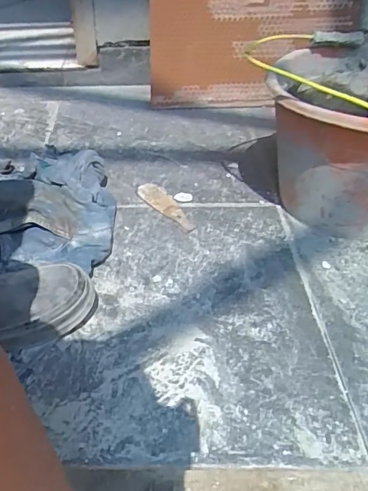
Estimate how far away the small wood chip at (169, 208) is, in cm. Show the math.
Edge pixels: (139, 186), (194, 228)
Actual size ≈ 11.0 cm
Size in pixels = √((194 - 139)² + (228 - 186)²) = 69 px
Focal length ≈ 450 px
Depth = focal length × actual size / size in pixels = 450 × 11.0 / 69 = 71.7 cm
